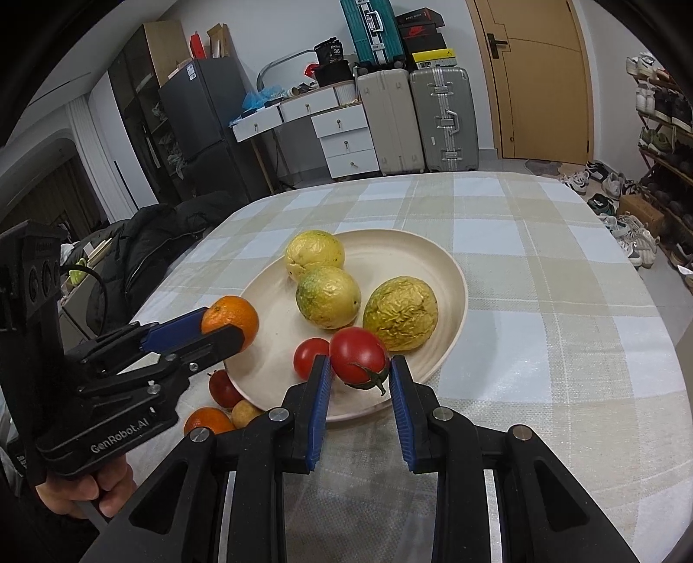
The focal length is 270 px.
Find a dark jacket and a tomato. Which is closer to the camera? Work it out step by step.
Dark jacket: pixel (160, 231), depth ≈ 63.4 cm
Tomato: pixel (309, 348), depth ≈ 16.4 cm
Comparison: 16.4 < 63.4
Answer: tomato
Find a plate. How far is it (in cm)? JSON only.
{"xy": [379, 255], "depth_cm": 25.8}
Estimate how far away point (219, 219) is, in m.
0.80
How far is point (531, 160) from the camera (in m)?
1.60
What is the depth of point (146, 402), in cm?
7.6
